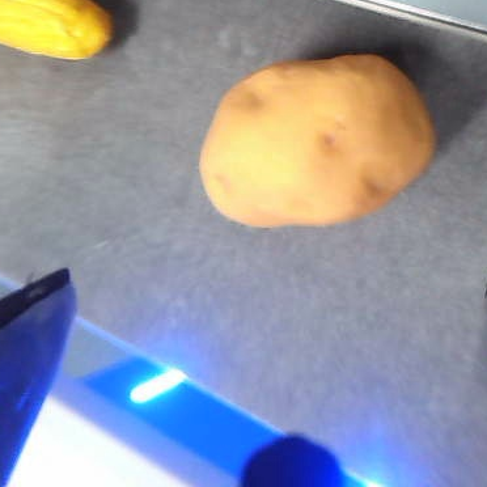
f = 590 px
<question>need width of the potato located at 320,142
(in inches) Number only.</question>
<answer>2.3</answer>
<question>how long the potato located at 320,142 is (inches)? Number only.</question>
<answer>3.4</answer>
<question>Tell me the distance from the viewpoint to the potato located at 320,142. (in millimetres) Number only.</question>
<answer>199</answer>
